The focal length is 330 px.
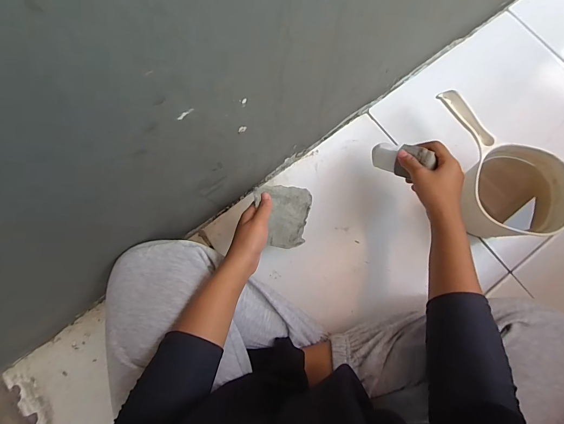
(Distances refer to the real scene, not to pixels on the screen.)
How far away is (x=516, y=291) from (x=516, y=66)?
456 millimetres

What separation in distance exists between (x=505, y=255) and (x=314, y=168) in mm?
401

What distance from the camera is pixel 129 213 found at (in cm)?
37.4

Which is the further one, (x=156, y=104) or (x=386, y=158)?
(x=386, y=158)

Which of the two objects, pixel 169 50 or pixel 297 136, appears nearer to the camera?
pixel 169 50

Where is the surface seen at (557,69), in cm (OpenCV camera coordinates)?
(55.9, -28.8, 66.8)

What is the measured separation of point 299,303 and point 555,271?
485 millimetres

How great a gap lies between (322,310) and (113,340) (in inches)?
12.67

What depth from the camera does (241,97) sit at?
1.134ft

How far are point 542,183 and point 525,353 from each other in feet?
0.961

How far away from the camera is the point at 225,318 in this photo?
0.420 meters

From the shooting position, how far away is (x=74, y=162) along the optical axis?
0.906 ft

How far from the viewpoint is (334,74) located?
440 mm

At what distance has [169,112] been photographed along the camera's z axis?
289 millimetres

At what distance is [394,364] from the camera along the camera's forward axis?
1.413 feet

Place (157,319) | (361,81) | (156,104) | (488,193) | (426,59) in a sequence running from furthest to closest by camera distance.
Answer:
1. (426,59)
2. (488,193)
3. (361,81)
4. (157,319)
5. (156,104)

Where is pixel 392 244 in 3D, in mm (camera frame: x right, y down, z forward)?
(204, 59, 607)

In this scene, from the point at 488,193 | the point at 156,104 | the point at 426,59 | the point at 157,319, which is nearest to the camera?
the point at 156,104

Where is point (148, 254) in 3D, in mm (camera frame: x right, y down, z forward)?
(-184, 58, 454)

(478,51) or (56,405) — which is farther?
(478,51)

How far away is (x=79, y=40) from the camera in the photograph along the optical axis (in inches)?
7.44

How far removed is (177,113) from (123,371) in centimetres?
32.7

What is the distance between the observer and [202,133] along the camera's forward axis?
1.154 ft
